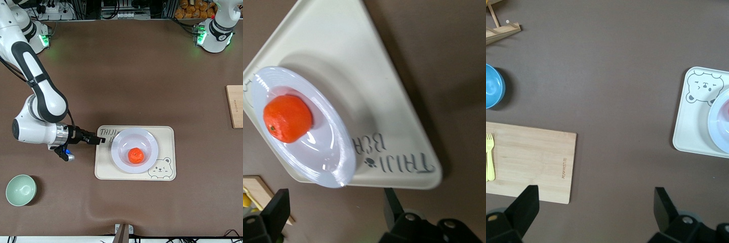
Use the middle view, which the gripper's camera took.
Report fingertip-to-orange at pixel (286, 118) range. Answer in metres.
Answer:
About 0.153 m.
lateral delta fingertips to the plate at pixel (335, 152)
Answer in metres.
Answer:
Left: 0.011 m.
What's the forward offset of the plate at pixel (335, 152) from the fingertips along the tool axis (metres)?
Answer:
About 0.164 m.
